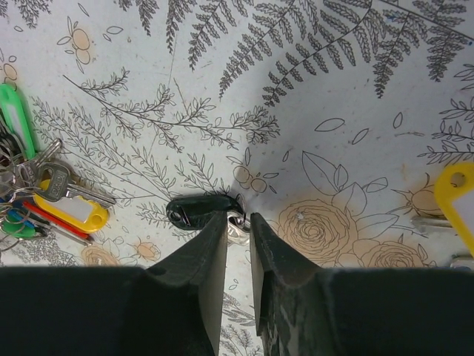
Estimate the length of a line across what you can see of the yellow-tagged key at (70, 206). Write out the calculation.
Real size: about 1.9 cm
Edge pixels: (64, 220), (76, 196)
Size in the image = sqrt((76 - 64)^2 + (220 - 196)^2) = 27 px
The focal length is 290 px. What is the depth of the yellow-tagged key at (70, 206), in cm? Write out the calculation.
Distance from the camera = focal length * real size / size in the image = 290 * 1.9 / 27 = 20.4 cm
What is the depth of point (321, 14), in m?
0.106
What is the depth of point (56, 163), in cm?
18.7
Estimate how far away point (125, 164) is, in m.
0.171
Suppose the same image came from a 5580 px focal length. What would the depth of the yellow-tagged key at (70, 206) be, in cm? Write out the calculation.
Distance from the camera = focal length * real size / size in the image = 5580 * 1.9 / 27 = 392.7 cm
